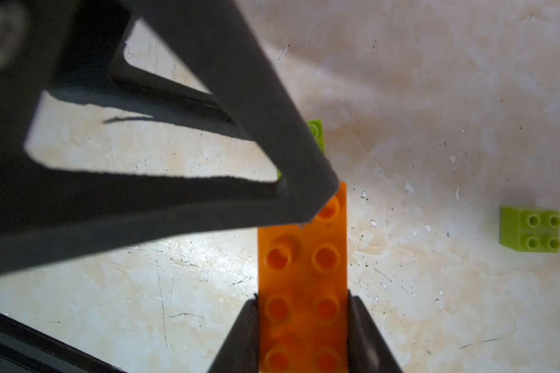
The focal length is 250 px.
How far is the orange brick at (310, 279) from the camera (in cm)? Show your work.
Actual size: about 3.1 cm
Edge pixels: (258, 279), (346, 279)
Apparent size = 346 - 258 = 88 px
Distance from the camera = focal length * actual size / apparent size = 250 * 3.1 / 88 = 8.8 cm
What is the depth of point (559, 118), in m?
0.22
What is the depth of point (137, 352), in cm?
21.8
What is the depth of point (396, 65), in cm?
21.7
